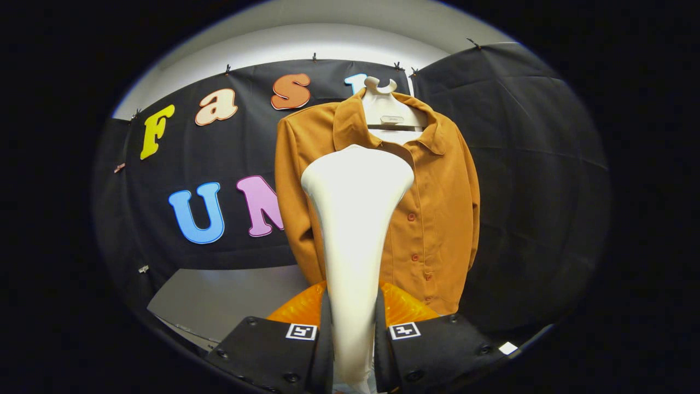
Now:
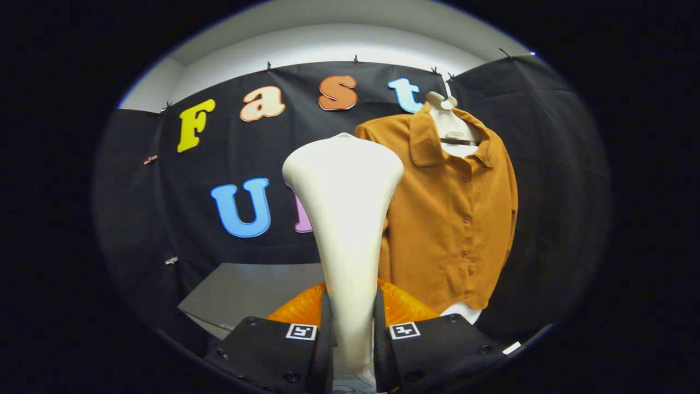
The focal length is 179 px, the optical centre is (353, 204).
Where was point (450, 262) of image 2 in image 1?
[398, 267]
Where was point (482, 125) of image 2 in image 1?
[428, 108]
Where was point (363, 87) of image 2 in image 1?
[318, 84]
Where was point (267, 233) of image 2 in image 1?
[222, 239]
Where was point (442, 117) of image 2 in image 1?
[378, 102]
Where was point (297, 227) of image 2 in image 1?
[251, 232]
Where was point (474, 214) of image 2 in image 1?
[422, 210]
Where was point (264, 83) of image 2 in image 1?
[221, 86]
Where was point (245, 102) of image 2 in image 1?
[201, 105]
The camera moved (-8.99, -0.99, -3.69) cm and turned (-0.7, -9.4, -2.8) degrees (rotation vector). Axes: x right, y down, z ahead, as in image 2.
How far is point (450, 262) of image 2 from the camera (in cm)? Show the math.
In image 1: (398, 267)
Lens distortion: too large to triangulate
Depth ≈ 33.9 cm
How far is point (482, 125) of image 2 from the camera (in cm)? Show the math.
In image 1: (428, 108)
Lens distortion: too large to triangulate
Depth ≈ 30.5 cm
